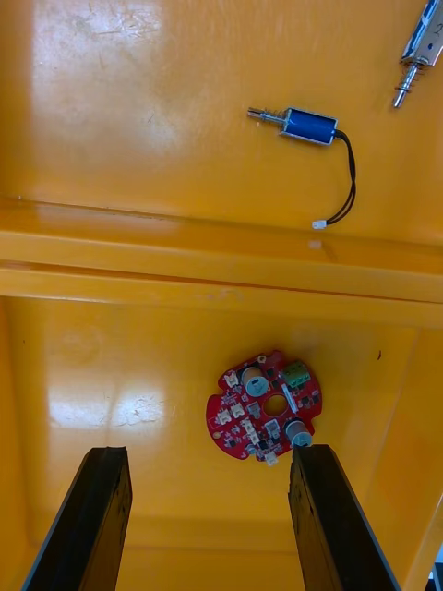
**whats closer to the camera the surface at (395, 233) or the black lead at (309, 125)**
black lead at (309, 125)

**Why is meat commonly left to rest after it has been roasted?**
Resting allows the juices to redistribute, so that the meat loses less moisture when it is carved.

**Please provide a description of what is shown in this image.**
Two black gripper fingers reach over yellow-orange bins that hold a round red circuit board and small metal components, one of which is blue with a black cable.

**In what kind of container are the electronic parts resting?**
Yellow-orange bins

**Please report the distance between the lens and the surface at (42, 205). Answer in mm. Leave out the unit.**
231

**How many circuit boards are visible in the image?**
One circuit board

